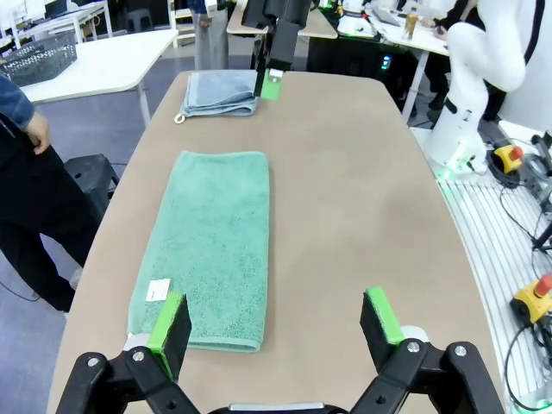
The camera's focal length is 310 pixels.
(1) camera to the point at x=302, y=365 distance pls
Round it.
Solution: 0.34 m
(2) What's the range from the camera to the point at x=273, y=366? Round it.
Solution: 0.33 m
(3) The point at x=71, y=18 vs the point at x=171, y=163: how much deeper into the scene is the first? Round it.
Solution: 1.81 m
